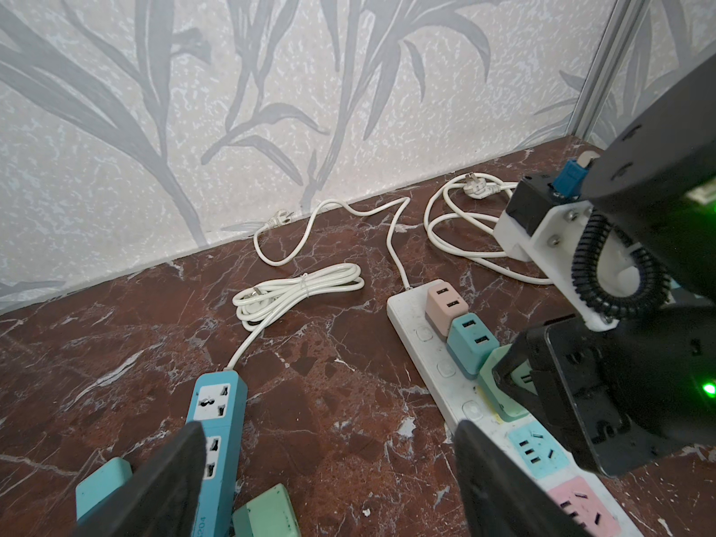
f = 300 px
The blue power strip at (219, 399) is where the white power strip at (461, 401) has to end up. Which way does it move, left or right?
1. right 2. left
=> 2
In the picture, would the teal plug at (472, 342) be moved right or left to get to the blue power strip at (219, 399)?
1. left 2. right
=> 1
